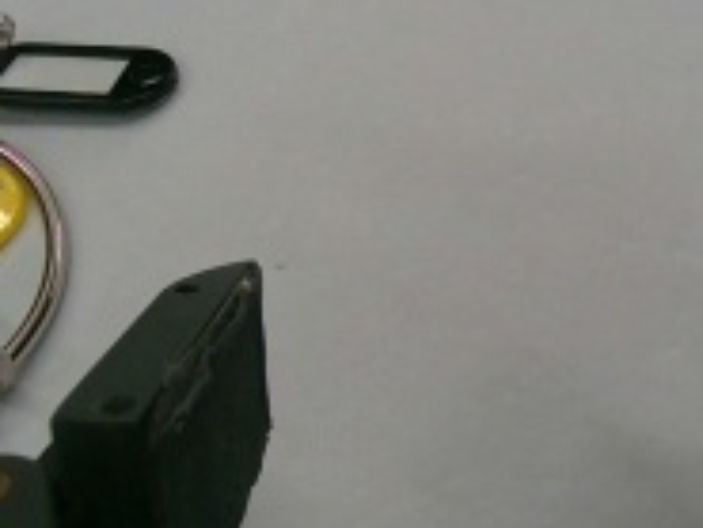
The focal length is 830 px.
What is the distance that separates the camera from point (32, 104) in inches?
7.35

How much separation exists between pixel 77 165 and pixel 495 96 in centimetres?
8.8

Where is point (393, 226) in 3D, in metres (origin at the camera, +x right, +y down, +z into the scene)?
(0.008, -0.007, 0.155)

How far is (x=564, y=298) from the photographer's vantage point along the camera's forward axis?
14.0 cm

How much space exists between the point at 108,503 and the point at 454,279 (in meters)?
0.089

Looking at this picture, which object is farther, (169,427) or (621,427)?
(621,427)

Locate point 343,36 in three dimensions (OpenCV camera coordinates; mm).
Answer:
(-1, -52, 189)

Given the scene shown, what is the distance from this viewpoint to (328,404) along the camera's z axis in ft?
0.449

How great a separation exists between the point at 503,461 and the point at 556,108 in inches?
3.01

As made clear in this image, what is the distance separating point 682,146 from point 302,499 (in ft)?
0.316

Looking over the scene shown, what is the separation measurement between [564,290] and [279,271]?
52 mm

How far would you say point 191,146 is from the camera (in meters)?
0.177

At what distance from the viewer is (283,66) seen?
187 millimetres

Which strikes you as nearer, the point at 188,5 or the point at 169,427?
the point at 169,427

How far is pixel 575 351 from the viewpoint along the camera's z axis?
0.134 metres

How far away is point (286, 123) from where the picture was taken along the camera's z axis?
176mm

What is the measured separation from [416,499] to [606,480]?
1.13 inches

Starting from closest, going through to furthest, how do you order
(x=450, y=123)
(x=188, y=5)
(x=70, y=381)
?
(x=70, y=381)
(x=450, y=123)
(x=188, y=5)

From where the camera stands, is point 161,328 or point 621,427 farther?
point 621,427

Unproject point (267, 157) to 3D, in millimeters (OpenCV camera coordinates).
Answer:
(-16, -22, 171)

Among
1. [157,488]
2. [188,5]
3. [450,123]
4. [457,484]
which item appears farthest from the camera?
[188,5]

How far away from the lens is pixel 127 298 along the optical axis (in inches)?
6.17

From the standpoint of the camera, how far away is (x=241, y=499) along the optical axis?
85mm
